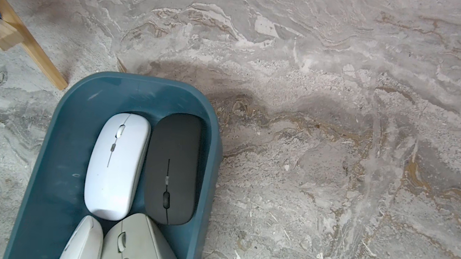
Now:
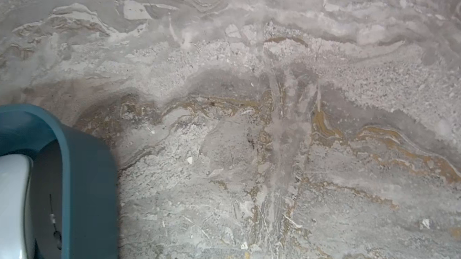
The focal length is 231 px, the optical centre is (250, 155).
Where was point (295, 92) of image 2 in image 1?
[395, 139]
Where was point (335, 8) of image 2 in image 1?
[446, 79]
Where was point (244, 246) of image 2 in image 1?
[320, 256]
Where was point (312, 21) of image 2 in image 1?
[423, 84]
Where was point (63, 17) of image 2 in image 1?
[200, 12]
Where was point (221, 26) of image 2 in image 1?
[339, 63]
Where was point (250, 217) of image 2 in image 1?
[331, 233]
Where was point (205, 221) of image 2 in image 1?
[289, 223]
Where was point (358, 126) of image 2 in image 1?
[445, 185]
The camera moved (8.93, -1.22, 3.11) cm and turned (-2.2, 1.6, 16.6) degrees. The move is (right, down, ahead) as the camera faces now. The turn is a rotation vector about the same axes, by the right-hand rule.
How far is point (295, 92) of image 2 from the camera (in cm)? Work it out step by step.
Match in image 1: (395, 139)
Lens distortion: small
Corrected for the turn = (395, 139) rotated by (2.2, -1.6, -16.6) degrees = (375, 91)
Shift in x = 375 - 295 = 80 px
Pixels from centre = 375 - 250 = 125 px
Depth = (focal length * move right - pixels from centre * move ahead) / shift = (231 * 8.93 - 125 * 3.11) / 80 = (2062.83 - 388.75) / 80 = 1674.08 / 80 = 20.9 cm
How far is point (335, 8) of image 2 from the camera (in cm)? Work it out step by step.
Match in image 1: (446, 79)
Lens distortion: small, but non-square pixels can throw off triangulation
Depth ≈ 21.2 cm
